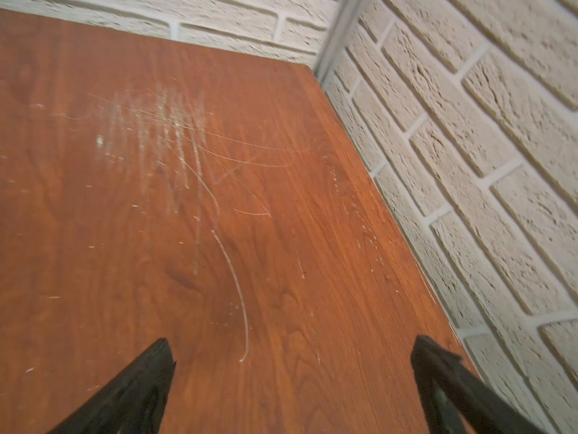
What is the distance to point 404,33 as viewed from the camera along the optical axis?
33.4 centimetres

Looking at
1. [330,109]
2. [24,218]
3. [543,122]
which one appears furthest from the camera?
[330,109]

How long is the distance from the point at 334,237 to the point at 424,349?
8.83 inches

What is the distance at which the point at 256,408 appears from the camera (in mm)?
194

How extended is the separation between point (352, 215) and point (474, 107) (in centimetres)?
18.4

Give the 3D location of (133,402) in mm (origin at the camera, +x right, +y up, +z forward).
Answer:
(-45, -50, 72)

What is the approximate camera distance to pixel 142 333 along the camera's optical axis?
19.3cm

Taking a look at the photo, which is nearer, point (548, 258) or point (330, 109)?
point (548, 258)

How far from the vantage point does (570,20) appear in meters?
0.204

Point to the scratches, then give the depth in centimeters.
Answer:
(155, 127), 29.2 centimeters

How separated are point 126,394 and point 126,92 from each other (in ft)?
1.111

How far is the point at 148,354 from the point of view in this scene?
87 mm

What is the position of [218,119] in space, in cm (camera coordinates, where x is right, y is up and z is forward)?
(-9.7, 12.5, 33.6)

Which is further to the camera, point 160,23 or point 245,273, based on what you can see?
point 160,23

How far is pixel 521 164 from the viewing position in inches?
9.69

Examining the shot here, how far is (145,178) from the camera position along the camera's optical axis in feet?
0.841

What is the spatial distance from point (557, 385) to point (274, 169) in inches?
15.10

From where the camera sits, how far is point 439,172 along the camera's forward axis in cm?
31.9
